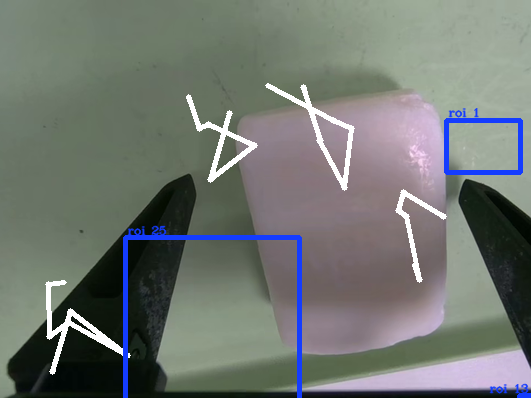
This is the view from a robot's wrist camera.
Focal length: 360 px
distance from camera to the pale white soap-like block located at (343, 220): 4 inches.
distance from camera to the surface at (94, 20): 5 inches.
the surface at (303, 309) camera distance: 5 inches.
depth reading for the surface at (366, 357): 6 inches.
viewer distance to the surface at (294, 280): 4 inches.
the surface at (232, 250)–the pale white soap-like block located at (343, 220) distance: 2 inches.
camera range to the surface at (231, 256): 6 inches.
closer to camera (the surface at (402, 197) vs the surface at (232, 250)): The surface at (402, 197).
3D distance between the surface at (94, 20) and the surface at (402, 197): 4 inches.
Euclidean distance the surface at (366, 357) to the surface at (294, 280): 3 inches.
